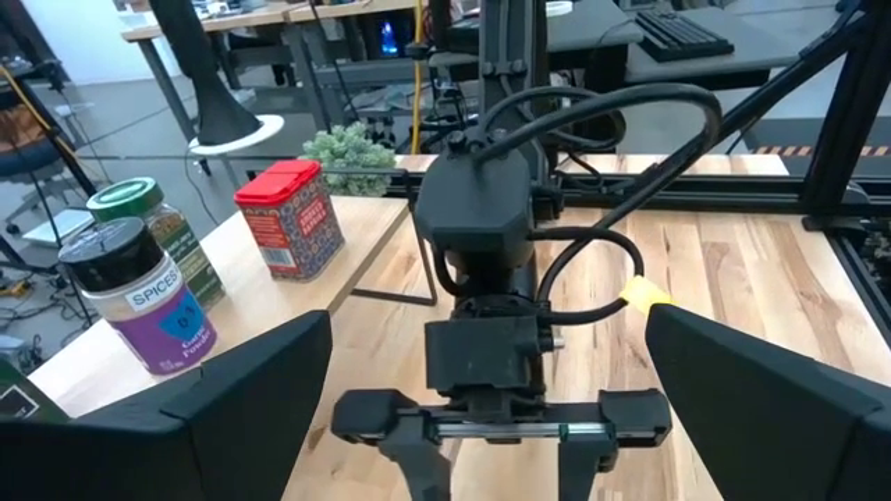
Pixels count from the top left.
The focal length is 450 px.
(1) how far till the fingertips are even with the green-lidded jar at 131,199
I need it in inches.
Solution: 7.8
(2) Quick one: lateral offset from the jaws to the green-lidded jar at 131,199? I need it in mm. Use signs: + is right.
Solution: -226
